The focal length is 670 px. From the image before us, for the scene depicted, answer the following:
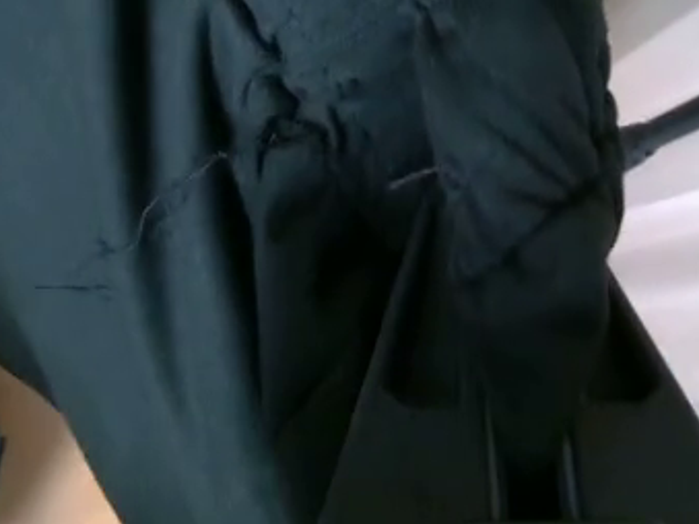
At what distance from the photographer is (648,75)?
940 mm

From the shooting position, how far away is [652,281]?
1.217 meters

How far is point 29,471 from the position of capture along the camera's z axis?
3.531 feet

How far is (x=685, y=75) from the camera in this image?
894mm

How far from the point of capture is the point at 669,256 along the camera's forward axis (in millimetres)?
1140

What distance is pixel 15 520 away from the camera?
1.062 m
